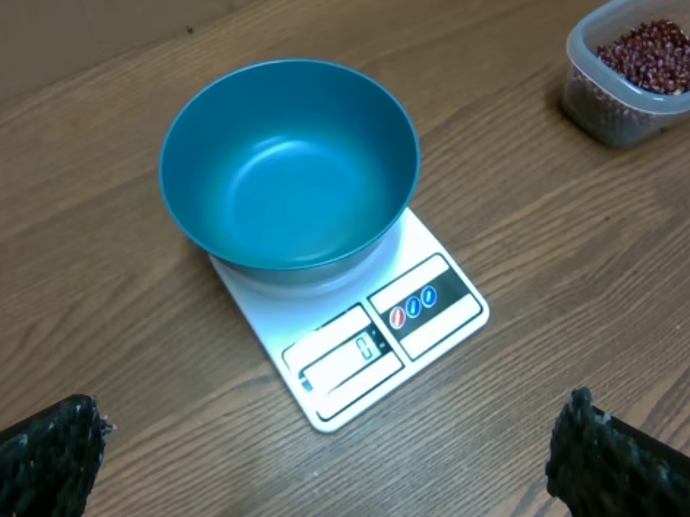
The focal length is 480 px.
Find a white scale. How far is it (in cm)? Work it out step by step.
Location: (353, 328)
Opposite edges: (266, 350), (435, 237)
Size in the image = √((435 - 266)² + (350 - 237)²) = 203 px
Actual size ≈ 15.3 cm
Distance = focal length · actual size / size in the image = 480 · 15.3 / 203 = 36.2 cm
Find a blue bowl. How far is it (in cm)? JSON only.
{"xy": [292, 153], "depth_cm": 37.8}
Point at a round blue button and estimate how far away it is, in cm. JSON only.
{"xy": [428, 295], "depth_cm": 35.0}
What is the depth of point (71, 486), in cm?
8.6
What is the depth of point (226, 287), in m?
0.376
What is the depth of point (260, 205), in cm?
36.2
